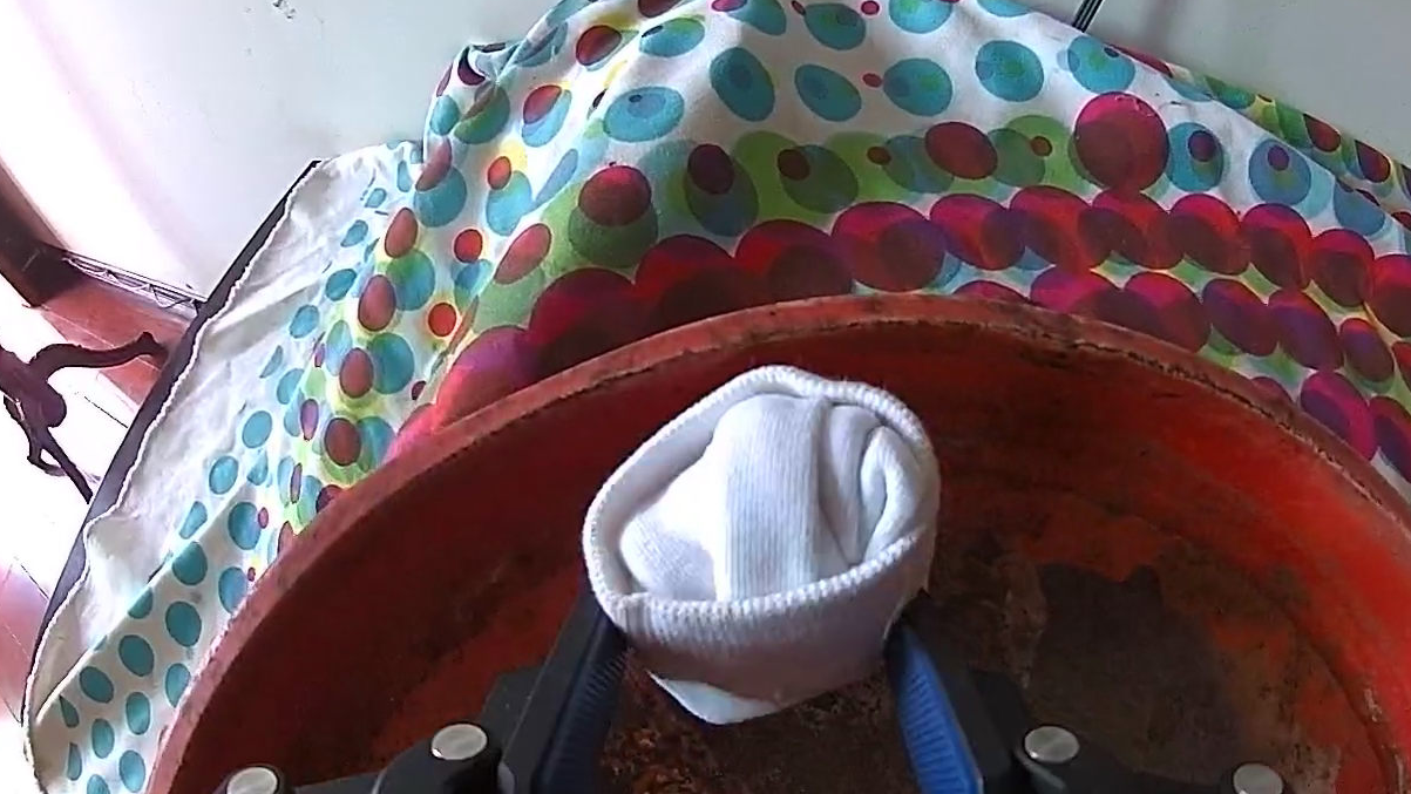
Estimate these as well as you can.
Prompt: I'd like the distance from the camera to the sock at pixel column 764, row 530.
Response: 0.100 m

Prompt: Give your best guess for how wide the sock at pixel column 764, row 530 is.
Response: 0.054 m

